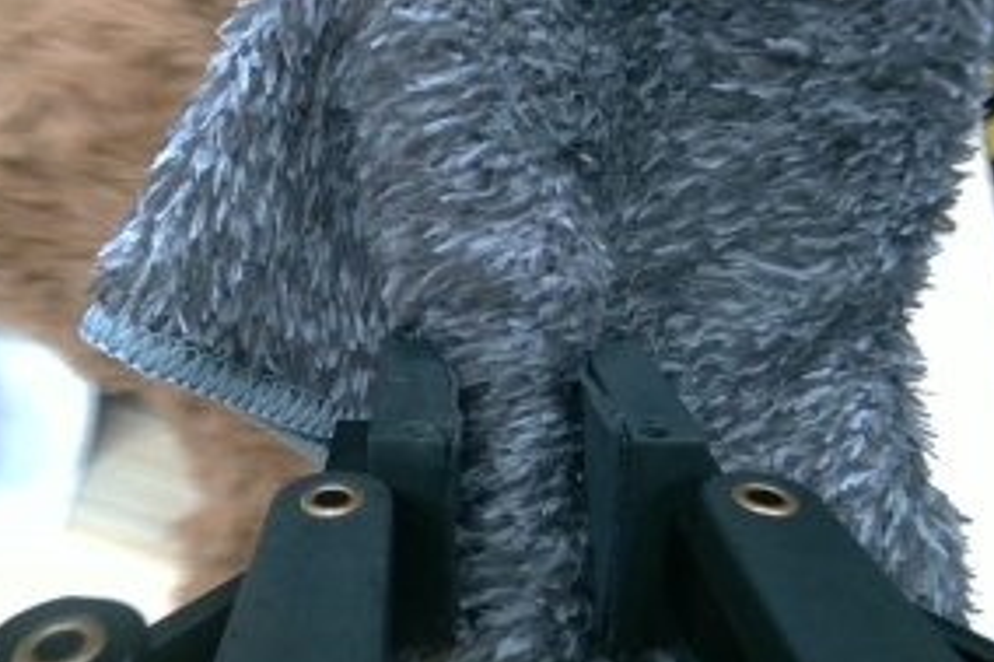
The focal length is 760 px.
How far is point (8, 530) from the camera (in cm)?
21.2
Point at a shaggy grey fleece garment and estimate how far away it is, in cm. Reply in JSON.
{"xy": [558, 127], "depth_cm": 9.6}
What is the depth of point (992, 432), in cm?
23.7
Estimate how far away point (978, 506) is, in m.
0.222
